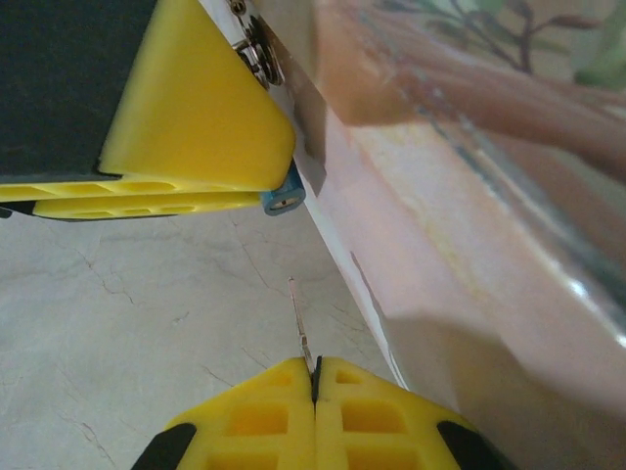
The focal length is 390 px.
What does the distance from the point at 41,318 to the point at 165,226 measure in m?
0.104

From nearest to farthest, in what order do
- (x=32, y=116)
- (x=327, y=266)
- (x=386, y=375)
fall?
(x=32, y=116) < (x=386, y=375) < (x=327, y=266)

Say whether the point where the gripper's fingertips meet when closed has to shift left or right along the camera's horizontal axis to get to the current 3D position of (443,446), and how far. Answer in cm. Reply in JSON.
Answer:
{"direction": "right", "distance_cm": 1.9}

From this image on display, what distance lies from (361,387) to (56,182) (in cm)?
6.6

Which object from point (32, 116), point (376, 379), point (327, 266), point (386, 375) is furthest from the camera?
point (327, 266)

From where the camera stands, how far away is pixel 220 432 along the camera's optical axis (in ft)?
0.206

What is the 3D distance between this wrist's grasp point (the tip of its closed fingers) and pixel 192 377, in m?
0.118

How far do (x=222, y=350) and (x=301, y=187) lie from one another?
123 millimetres

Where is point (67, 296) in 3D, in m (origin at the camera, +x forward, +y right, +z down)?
(0.246, -0.155, 0.039)

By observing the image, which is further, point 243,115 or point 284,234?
point 284,234

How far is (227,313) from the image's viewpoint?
7.71 inches

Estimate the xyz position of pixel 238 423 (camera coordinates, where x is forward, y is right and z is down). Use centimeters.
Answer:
(7.2, -1.3, 3.5)

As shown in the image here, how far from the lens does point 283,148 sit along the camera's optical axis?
0.087 meters

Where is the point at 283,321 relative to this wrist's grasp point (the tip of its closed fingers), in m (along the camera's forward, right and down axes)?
(0.090, -0.014, 0.005)

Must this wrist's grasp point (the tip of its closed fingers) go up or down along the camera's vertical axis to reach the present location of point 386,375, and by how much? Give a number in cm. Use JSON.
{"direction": "down", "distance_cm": 2.1}

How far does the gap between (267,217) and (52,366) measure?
0.157 m

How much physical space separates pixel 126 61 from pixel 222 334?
15.3 cm

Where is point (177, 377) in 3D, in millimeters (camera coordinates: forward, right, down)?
(192, -66, 71)

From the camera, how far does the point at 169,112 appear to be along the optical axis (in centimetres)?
6.4

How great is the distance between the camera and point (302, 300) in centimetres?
18.4

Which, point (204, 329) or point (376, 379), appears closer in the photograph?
point (376, 379)

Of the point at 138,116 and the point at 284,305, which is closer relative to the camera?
the point at 138,116

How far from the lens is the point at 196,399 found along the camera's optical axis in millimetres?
183

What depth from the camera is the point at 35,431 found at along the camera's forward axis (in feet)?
0.692

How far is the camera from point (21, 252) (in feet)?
0.937

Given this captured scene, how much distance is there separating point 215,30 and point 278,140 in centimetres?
2.5

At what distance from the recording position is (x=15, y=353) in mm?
242
